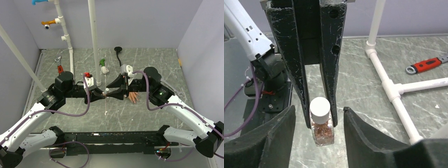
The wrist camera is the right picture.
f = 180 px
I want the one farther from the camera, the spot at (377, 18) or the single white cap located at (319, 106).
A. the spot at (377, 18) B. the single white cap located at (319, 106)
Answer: A. the spot at (377, 18)
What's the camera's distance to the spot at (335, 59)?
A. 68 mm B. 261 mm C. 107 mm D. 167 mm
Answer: D. 167 mm
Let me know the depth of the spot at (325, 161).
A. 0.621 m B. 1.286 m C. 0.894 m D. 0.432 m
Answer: D. 0.432 m
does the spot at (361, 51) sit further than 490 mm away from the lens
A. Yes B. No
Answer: A. Yes
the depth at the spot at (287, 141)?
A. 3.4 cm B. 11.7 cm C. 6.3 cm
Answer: B. 11.7 cm
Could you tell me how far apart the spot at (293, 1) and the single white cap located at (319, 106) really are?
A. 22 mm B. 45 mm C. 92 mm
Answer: C. 92 mm
